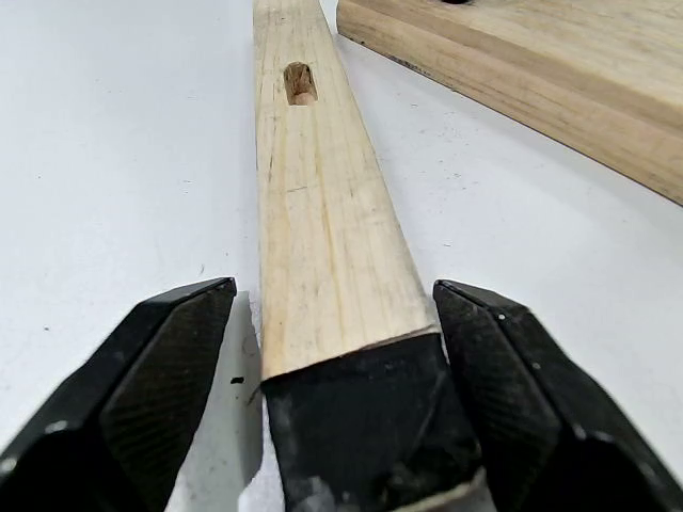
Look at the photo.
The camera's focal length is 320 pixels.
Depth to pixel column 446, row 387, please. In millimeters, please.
64
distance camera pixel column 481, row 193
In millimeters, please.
125
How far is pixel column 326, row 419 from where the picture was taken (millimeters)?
63
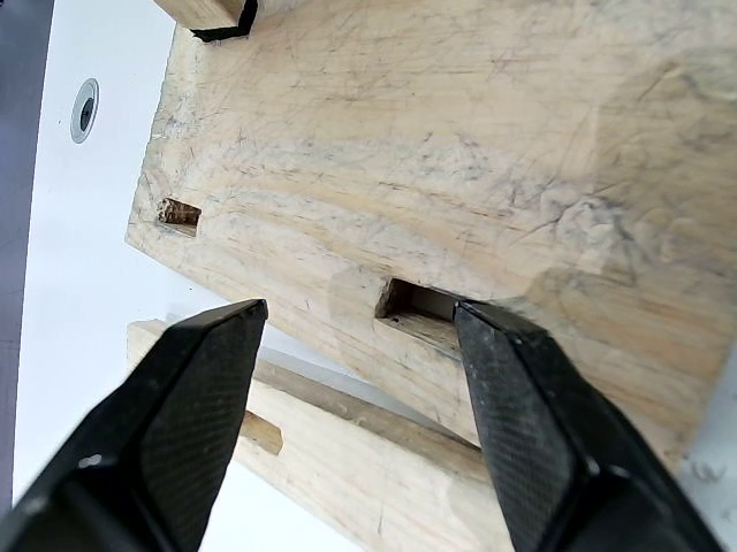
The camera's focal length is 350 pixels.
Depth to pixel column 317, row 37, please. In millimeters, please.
136
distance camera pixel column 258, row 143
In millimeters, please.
142
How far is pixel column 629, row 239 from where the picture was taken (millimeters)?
80
